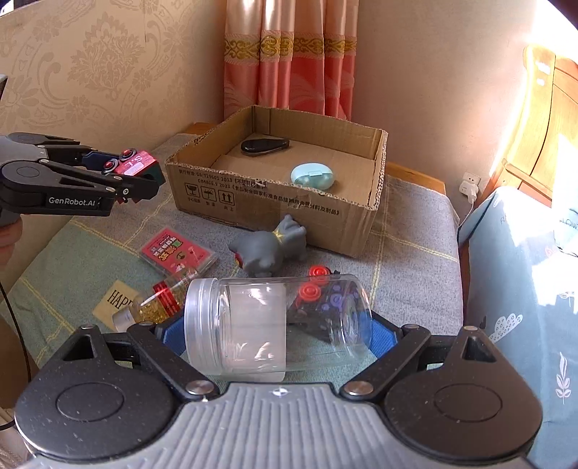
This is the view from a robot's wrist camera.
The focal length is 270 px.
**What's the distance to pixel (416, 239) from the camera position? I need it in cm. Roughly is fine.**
34 centimeters

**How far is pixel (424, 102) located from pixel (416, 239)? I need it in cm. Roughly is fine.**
86 centimeters

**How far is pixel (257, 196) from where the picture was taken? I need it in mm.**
287 millimeters

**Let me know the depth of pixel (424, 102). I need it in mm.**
850 millimeters

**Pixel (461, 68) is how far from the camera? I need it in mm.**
674 millimeters

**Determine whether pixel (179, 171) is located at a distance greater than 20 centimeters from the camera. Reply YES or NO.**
YES

